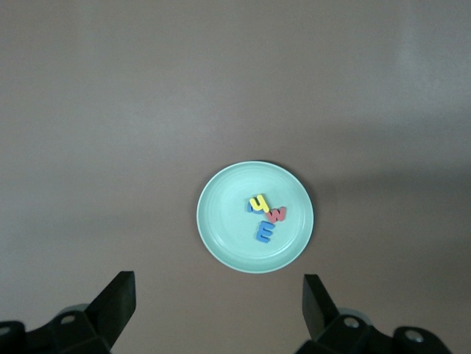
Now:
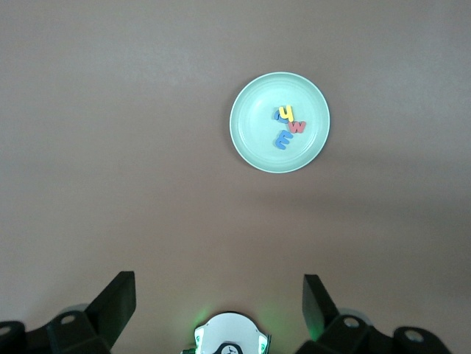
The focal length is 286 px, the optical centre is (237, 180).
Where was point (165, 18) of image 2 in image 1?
[109, 130]
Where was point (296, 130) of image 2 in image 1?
[277, 219]
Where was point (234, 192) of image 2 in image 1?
[224, 298]
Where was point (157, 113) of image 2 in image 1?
[122, 228]
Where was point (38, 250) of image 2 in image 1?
out of view
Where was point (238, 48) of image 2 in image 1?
[190, 144]
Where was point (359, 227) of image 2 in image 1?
[383, 314]
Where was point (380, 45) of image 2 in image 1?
[350, 104]
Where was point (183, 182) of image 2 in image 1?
[166, 295]
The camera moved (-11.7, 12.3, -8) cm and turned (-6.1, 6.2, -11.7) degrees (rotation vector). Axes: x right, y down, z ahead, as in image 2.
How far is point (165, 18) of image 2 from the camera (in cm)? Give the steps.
Same point in image 1: (109, 130)
Lens distortion: small
Corrected for the turn = (109, 130) rotated by (6.1, -6.2, 11.7) degrees = (83, 64)
Parallax in x = 83 - 165 = -82 px
Pixels from centre = 83 - 237 = -154 px
Depth = (focal length · move right - pixels from centre · move ahead) / parallax = (286 · (-11.7) - (-154) · (-8)) / (-82) = (-3346.2 - 1232) / (-82) = -4578.2 / (-82) = 55.8 cm
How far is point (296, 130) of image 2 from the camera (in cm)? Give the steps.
Same point in image 1: (277, 219)
Lens distortion: small
Corrected for the turn = (277, 219) rotated by (6.1, -6.2, 11.7) degrees = (240, 192)
Parallax in y = 192 - 130 = 62 px
Pixels from centre = 192 - 180 = 12 px
Depth = (focal length · move down - pixels from centre · move ahead) / parallax = (286 · 12.3 - 12 · (-8)) / 62 = (3517.8 - (-96)) / 62 = 3613.8 / 62 = 58.3 cm
